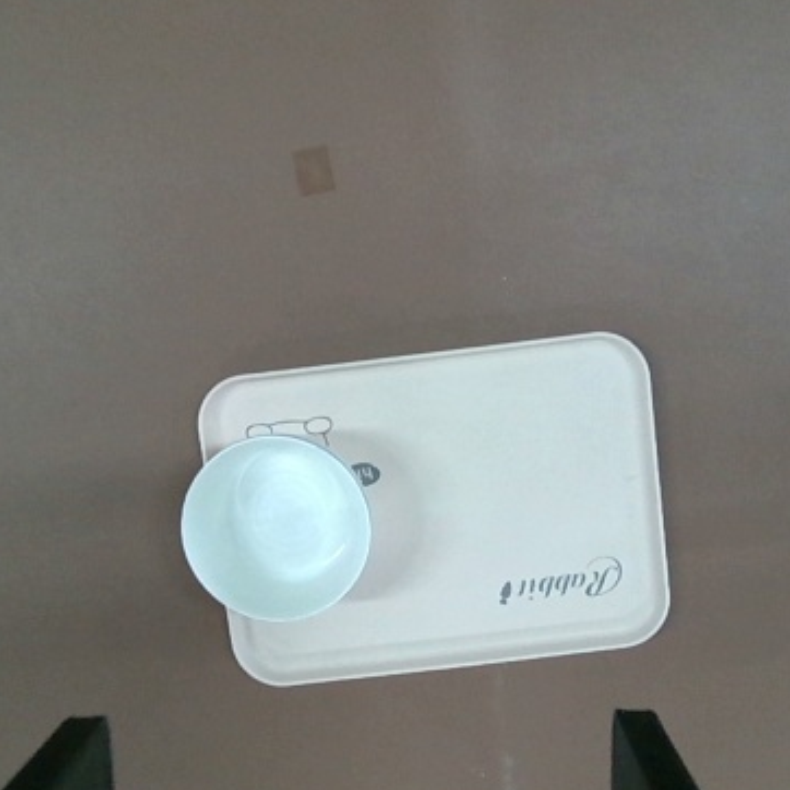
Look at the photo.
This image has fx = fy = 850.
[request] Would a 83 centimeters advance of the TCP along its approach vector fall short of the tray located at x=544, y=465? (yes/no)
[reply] No.
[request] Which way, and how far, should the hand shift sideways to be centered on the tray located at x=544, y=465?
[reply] Right by 9.5 centimeters.
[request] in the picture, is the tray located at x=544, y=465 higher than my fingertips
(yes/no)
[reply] Yes.
